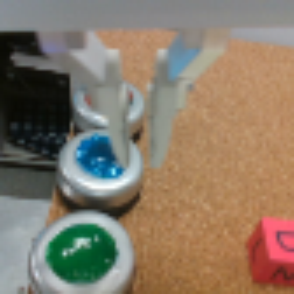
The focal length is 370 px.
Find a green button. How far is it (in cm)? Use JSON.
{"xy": [85, 253], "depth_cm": 22.4}
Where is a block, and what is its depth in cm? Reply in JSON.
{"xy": [271, 246], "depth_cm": 26.1}
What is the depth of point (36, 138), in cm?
168.7
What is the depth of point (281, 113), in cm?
42.4
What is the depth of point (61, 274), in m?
0.222
